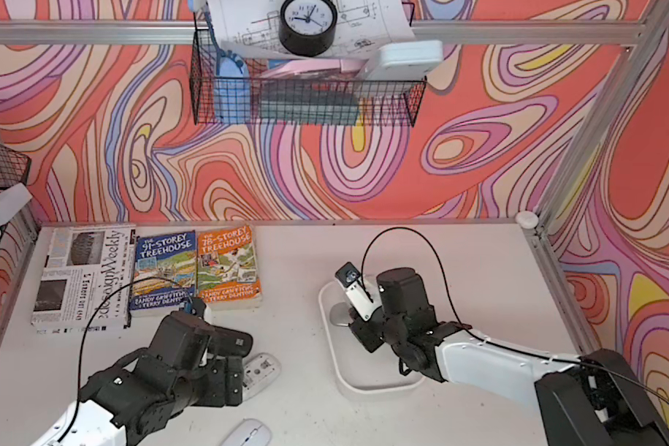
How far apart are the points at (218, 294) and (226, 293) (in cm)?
1.5
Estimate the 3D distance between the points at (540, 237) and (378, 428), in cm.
66.6
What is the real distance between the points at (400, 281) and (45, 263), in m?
0.74
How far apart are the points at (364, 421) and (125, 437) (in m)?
0.51
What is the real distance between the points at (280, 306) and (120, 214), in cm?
44.8
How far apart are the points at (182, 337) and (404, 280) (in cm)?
32.7
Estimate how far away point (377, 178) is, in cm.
118.5
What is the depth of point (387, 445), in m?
0.90
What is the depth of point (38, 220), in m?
1.25
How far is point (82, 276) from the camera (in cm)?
107.9
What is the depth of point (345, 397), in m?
0.95
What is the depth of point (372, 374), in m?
0.99
